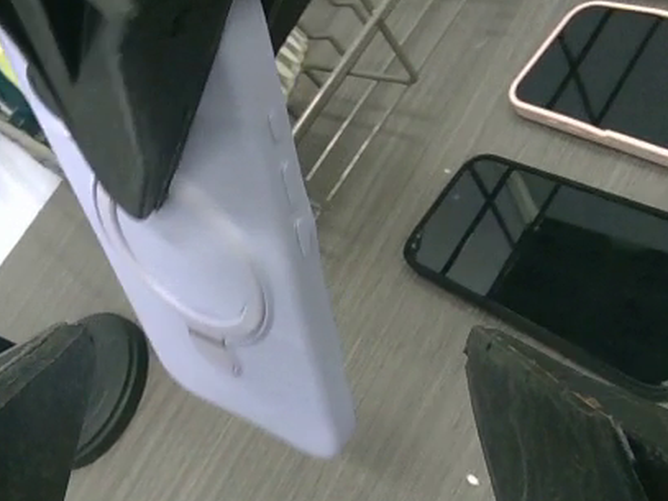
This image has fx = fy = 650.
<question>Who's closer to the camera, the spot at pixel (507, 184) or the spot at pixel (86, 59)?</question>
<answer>The spot at pixel (86, 59)</answer>
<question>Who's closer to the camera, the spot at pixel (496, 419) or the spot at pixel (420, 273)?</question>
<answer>The spot at pixel (496, 419)</answer>
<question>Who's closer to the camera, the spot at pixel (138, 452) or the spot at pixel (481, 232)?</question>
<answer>The spot at pixel (481, 232)</answer>
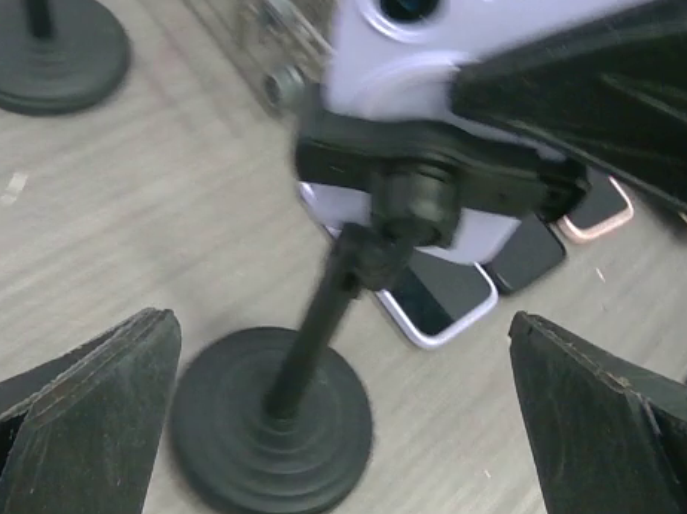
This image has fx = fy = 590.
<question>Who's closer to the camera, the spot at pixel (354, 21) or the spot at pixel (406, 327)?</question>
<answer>The spot at pixel (354, 21)</answer>
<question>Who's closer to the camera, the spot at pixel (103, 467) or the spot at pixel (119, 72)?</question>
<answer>The spot at pixel (103, 467)</answer>
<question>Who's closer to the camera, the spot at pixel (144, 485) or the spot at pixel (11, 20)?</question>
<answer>The spot at pixel (144, 485)</answer>
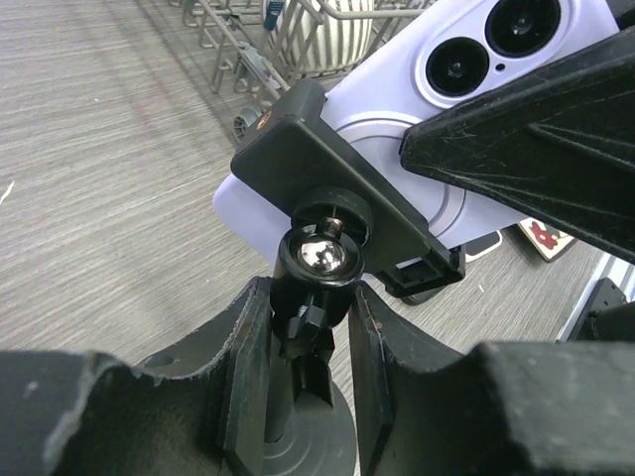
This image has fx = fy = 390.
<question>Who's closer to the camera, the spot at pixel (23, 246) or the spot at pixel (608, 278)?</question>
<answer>The spot at pixel (23, 246)</answer>
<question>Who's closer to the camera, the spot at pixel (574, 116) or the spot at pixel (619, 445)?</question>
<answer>The spot at pixel (619, 445)</answer>
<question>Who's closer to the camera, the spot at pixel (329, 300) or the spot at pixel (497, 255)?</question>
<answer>The spot at pixel (329, 300)</answer>
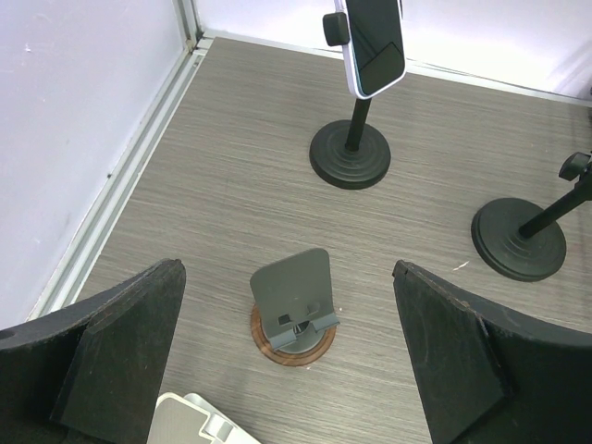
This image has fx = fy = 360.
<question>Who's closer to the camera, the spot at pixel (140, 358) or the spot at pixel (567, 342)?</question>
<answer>The spot at pixel (567, 342)</answer>
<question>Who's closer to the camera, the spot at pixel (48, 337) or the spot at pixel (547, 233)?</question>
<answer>The spot at pixel (48, 337)</answer>
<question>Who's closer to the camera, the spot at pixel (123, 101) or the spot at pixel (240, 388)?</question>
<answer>The spot at pixel (240, 388)</answer>
